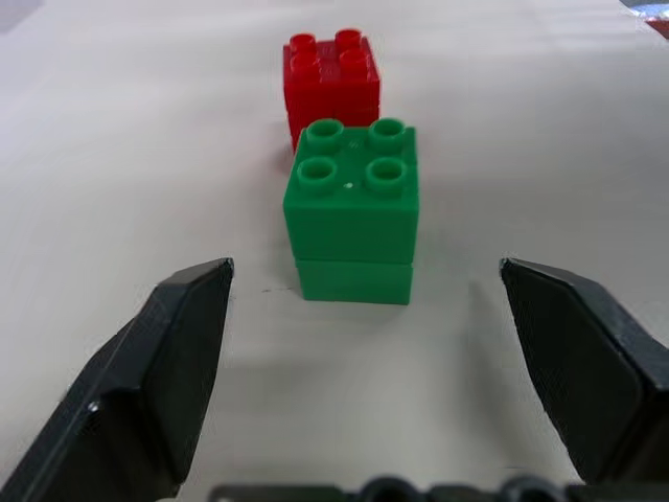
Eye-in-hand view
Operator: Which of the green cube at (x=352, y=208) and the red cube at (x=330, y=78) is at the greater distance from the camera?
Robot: the red cube
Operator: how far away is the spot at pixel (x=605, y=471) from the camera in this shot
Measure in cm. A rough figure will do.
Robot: around 7 centimetres
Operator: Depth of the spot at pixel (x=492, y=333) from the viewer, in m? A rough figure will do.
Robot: around 0.10 metres
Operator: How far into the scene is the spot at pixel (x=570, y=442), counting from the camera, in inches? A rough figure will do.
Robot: around 3 inches
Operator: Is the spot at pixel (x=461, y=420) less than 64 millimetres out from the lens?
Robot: no
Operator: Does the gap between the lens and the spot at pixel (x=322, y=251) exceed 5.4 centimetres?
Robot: yes
